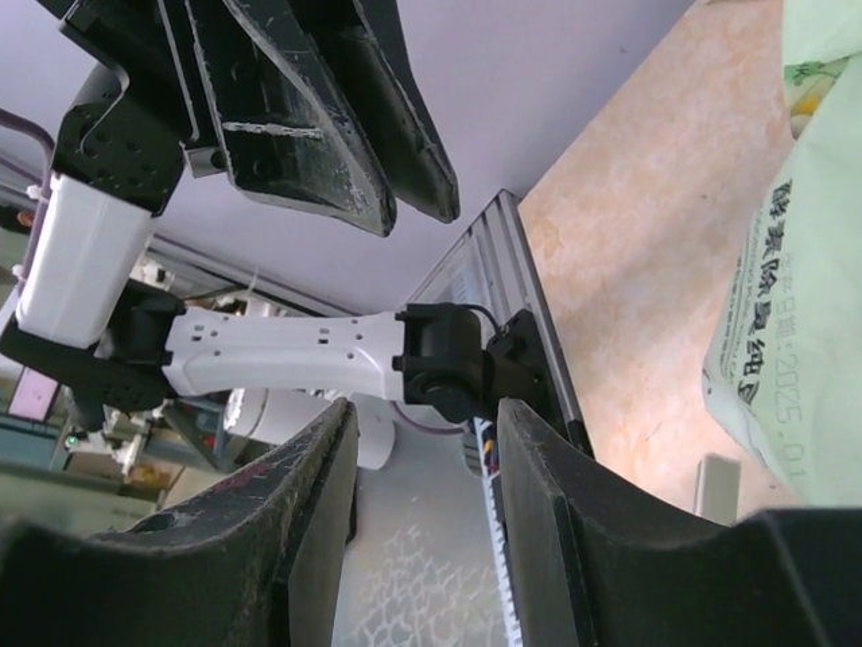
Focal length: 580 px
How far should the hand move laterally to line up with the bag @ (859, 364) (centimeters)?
For the bag: 11.0 cm right.
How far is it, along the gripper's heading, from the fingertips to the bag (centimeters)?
0.7 cm more.
